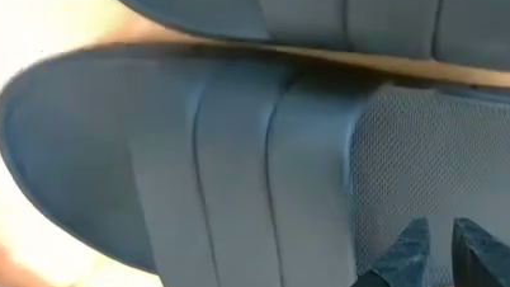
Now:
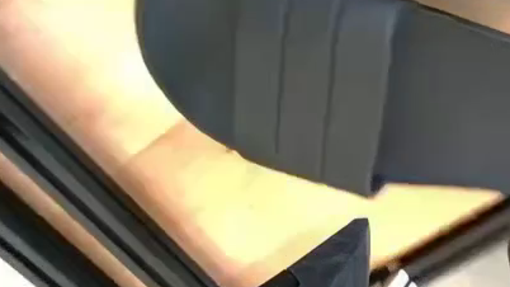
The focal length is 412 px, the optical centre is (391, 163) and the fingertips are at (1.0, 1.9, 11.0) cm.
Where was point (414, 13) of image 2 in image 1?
[380, 95]
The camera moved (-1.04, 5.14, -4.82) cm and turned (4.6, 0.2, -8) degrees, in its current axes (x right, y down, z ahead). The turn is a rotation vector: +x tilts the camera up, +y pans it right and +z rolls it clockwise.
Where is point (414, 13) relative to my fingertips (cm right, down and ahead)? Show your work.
Same point in image 1: (380, 95)
Lens distortion: small
With the camera's turn undone = (380, 95) rotated by (-4.6, -0.2, 8) degrees = (386, 128)
Parallax in y = 128 - 13 = 115 px
Pixels from centre = 128 - 163 = -35 px
Depth = (focal length × move down - pixels from centre × move ahead) / parallax = (412 × 5.14 - (-35) × (-4.82)) / 115 = (2117.68 - 168.7) / 115 = 1948.98 / 115 = 16.9 cm
Right of the camera = (x - centre x) × depth / focal length = (414 - 391) × 16.9 / 412 = 0.9 cm
Down from the camera = (y - centre y) × depth / focal length = (13 - 163) × 16.9 / 412 = -6.2 cm
Offset = (right, down, depth) - fingertips = (0.9, -6.2, 16.9) - (1.0, 1.9, 11.0) = (-0.1, -8.1, 5.9) cm
Would closing now pinch that exact spot? no
